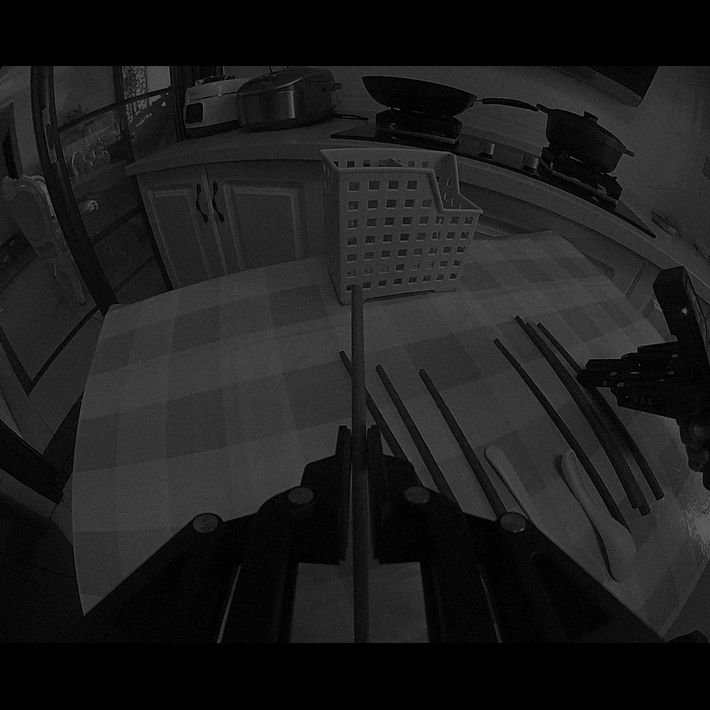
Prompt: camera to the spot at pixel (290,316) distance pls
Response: 31.2 cm

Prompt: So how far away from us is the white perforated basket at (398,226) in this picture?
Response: 26.3 cm

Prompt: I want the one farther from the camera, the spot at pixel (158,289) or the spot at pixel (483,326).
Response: The spot at pixel (158,289)

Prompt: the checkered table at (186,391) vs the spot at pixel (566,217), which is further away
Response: The spot at pixel (566,217)

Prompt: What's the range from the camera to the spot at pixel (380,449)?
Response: 10.5 cm

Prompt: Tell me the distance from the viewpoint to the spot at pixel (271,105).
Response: 65.7 cm

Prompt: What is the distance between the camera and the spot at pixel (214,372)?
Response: 26.3 cm

